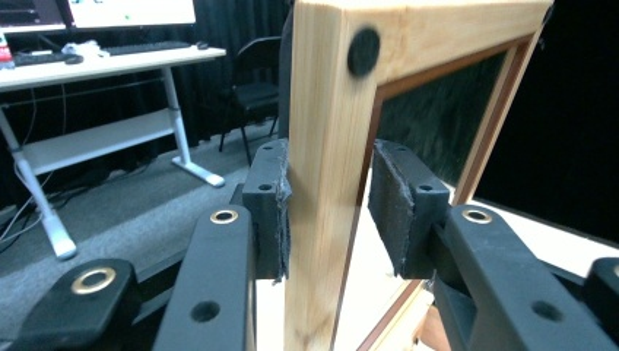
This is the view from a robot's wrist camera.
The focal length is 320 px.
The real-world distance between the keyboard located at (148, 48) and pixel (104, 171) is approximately 2.6ft.
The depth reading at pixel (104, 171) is 6.1ft.
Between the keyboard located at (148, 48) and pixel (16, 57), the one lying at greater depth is the keyboard located at (148, 48).
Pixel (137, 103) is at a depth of 6.0ft.
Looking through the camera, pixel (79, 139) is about 5.2ft away.
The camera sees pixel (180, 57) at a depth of 4.7ft.
